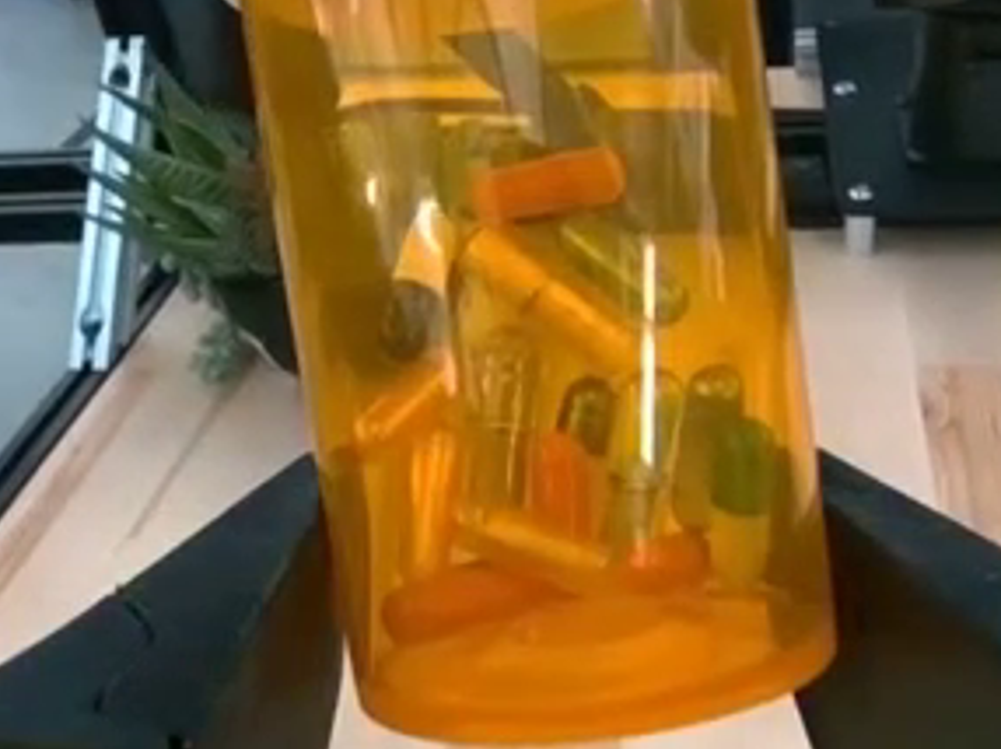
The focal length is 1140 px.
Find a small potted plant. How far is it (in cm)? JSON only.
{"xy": [194, 183], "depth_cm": 40.8}
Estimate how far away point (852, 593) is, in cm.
8.3
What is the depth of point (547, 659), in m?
0.08
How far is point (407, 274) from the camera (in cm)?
8.7
